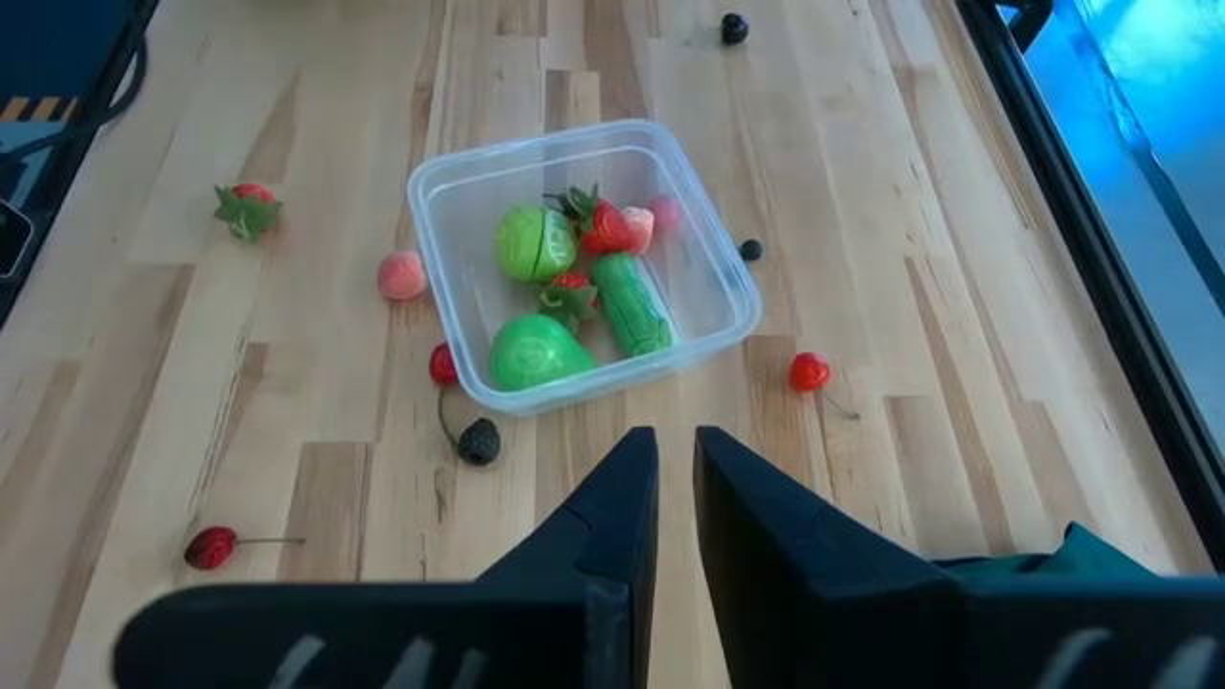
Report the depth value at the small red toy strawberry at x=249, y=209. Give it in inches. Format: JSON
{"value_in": 15.8}
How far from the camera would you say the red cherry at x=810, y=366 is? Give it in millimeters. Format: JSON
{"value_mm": 391}
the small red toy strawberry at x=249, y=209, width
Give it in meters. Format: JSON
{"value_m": 0.039}
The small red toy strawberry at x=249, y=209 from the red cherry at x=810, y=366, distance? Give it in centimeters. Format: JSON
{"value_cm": 37.4}
